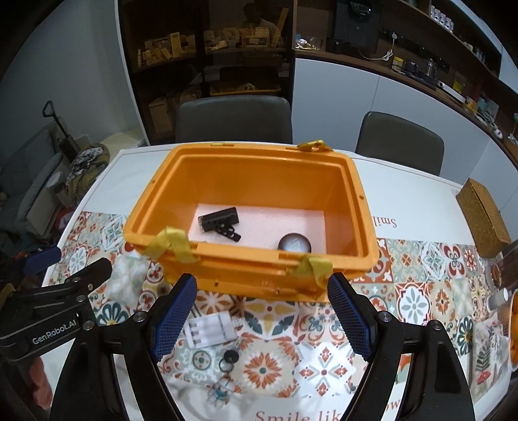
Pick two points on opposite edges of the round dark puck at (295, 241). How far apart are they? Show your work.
True size ≈ 5.0 cm
Edge pixels: (279, 240), (310, 243)
Size in pixels = √((310 - 279)² + (243 - 240)²) = 31 px
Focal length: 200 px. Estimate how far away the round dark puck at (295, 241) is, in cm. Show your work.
Distance = focal length · true size / size in pixels = 200 · 5.0 / 31 = 32.3 cm
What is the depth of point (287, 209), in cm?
38.7
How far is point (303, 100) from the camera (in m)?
0.762
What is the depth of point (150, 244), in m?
0.189
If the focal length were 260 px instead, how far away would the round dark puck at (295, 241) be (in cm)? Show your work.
Distance = focal length · true size / size in pixels = 260 · 5.0 / 31 = 41.9 cm
